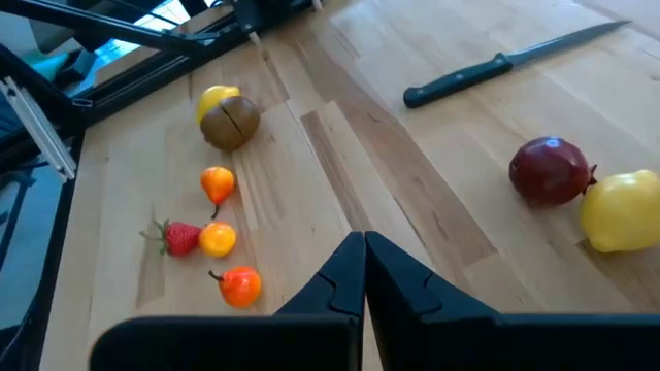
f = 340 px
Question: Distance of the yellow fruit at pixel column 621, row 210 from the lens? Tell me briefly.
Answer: The depth is 0.194 metres.

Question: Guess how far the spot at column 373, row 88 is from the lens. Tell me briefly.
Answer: Around 0.368 metres.

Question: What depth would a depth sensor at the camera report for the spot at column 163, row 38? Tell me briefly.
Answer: 0.477 metres from the camera.

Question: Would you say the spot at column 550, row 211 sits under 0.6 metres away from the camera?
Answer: Yes

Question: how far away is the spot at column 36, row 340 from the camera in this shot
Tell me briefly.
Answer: 0.322 metres or so.

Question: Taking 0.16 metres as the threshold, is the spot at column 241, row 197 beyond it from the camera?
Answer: Yes

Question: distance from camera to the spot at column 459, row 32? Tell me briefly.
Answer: Depth: 0.375 metres.

